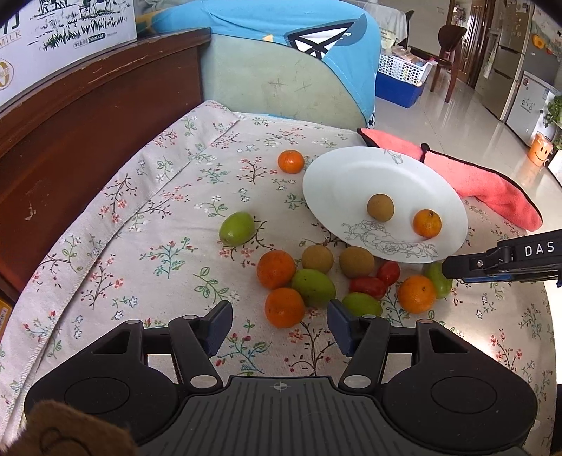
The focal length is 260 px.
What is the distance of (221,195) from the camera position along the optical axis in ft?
0.936

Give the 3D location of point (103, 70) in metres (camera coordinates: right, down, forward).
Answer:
(-0.182, -0.176, 0.177)

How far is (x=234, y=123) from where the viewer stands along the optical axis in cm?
42.1

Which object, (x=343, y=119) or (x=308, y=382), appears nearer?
(x=308, y=382)

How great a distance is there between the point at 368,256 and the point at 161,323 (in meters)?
0.179

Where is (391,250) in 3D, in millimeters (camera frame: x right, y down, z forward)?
(102, 7, 228)

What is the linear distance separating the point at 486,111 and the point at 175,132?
3360 millimetres

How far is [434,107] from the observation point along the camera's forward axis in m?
1.608

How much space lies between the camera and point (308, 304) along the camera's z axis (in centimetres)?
19.7

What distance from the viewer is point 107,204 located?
232mm

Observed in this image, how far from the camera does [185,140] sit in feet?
1.122

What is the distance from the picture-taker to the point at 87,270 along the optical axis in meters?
0.207

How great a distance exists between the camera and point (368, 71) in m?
0.347

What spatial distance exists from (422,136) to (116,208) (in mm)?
1440

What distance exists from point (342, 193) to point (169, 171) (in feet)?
0.719

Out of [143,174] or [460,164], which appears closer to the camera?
[143,174]

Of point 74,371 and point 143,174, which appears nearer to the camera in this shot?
point 74,371

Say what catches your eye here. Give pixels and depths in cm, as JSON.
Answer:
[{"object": "white plate", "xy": [351, 175], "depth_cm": 31.5}, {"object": "pink towel", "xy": [491, 186], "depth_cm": 28.8}, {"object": "blue-green cushion", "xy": [281, 70], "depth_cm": 37.9}, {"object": "dark wooden board", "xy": [80, 116], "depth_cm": 18.7}, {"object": "green fruit", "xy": [237, 228], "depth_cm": 22.9}, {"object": "brown fruit", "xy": [380, 207], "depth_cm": 25.2}]
